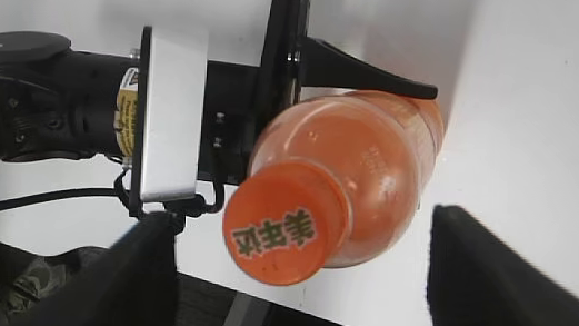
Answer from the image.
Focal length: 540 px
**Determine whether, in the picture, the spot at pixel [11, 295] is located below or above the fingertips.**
below

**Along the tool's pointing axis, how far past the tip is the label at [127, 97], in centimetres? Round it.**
~17 centimetres

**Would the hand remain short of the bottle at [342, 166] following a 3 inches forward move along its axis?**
nope

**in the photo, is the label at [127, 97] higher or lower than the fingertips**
higher

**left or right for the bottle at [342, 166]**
right

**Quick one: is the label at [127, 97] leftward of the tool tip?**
yep

